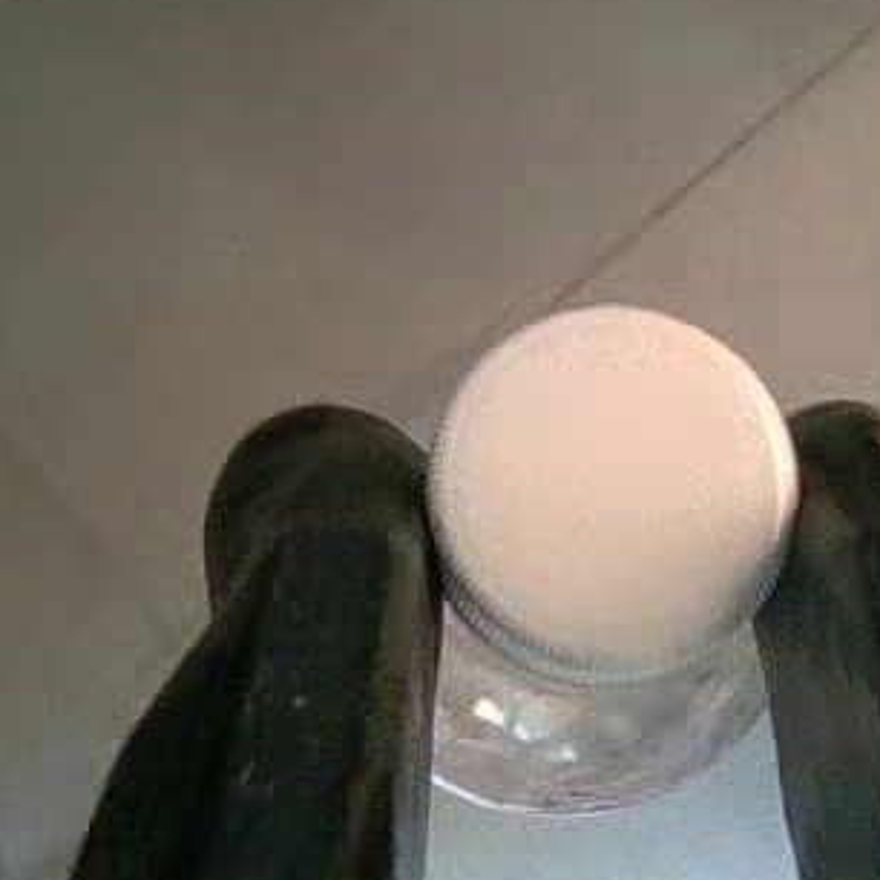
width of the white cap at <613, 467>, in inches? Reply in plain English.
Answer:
The span of the white cap at <613, 467> from edge to edge is 1.1 in.
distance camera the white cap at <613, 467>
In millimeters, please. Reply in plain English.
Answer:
Seen from the camera, the white cap at <613, 467> lies at a depth of 89 mm.
